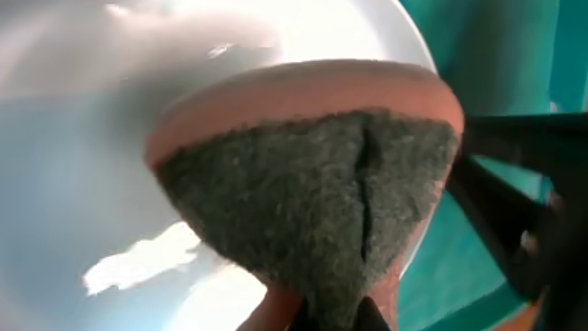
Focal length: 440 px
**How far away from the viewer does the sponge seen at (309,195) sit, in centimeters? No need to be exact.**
The sponge seen at (309,195) sits about 9cm away.

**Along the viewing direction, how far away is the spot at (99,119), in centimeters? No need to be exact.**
16cm, roughly.

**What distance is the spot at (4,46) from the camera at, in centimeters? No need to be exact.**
That's 14cm.

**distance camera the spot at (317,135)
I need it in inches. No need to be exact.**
Close to 4in.

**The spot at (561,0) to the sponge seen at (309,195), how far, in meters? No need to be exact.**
Somewhere around 0.19m.

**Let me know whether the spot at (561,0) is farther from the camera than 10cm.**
Yes

